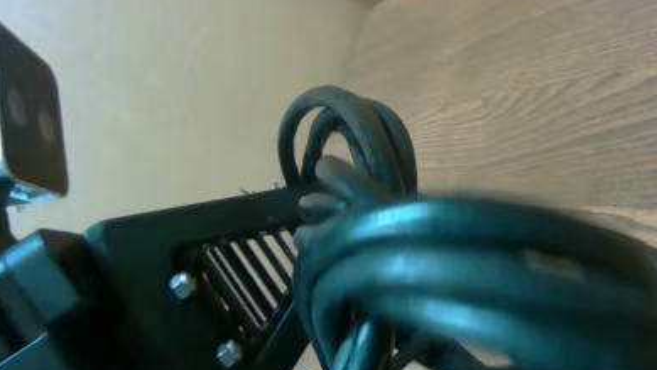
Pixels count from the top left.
**Question:** Looking at this photo, what's the depth of the point at (502, 14)? Round it. Tell me briefly.
**Answer:** The point at (502, 14) lies at roughly 64cm from the camera.

**Question:** The point at (519, 185) from the point at (502, 14), distance? Round it. Tell me briefly.
**Answer:** The 3D distance between the point at (519, 185) and the point at (502, 14) comes to 24cm.

**Question:** Distance of the point at (428, 188) from the lens? Round it. Tell me briefly.
**Answer:** In camera coordinates, the point at (428, 188) has a depth of 66cm.

**Question:** Report the depth value at the point at (162, 362). Round it. Tell me briefly.
**Answer:** In camera coordinates, the point at (162, 362) has a depth of 13cm.

**Question:** For the log: distance between the point at (428, 188) and the point at (222, 296)? Round it. Tell me briefly.
**Answer:** The vector from the point at (428, 188) to the point at (222, 296) has a length of 53cm.

